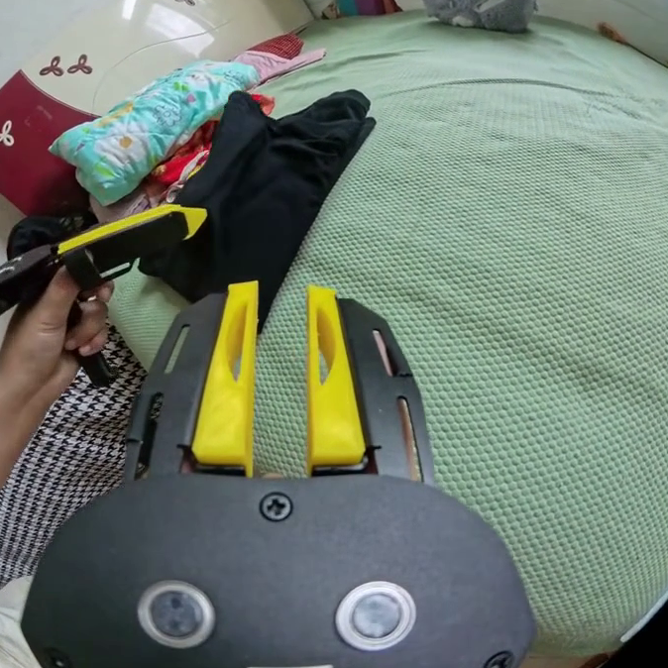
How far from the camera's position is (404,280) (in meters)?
0.285

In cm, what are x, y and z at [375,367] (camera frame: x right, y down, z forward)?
(1.3, 1.0, 8.5)

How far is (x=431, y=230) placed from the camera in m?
0.297

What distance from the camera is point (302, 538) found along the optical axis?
4.5 centimetres

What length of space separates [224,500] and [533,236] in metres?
0.345

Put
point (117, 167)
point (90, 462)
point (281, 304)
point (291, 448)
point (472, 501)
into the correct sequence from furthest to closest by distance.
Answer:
point (90, 462)
point (117, 167)
point (281, 304)
point (291, 448)
point (472, 501)

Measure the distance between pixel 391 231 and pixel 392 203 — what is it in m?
0.048

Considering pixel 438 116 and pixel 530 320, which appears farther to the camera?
pixel 438 116

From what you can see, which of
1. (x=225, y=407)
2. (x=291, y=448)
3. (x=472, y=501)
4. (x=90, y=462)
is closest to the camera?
(x=225, y=407)

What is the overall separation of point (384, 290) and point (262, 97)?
763mm

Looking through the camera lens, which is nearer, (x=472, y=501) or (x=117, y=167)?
(x=472, y=501)

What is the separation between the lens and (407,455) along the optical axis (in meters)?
0.067

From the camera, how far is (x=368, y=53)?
562 millimetres

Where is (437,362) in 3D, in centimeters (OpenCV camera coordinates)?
(9.5, 2.7, 24.9)

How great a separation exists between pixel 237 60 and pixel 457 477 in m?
1.277

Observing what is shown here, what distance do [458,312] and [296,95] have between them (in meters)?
0.733

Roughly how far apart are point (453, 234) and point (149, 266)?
47.2 cm

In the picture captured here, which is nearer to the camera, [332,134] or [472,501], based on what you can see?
[472,501]

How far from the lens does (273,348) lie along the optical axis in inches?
11.78

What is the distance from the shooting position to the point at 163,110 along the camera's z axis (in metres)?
0.426

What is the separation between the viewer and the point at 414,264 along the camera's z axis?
28.9cm

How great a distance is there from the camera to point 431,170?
324mm

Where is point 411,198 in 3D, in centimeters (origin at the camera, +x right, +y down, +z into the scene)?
(10.3, -16.6, 32.1)
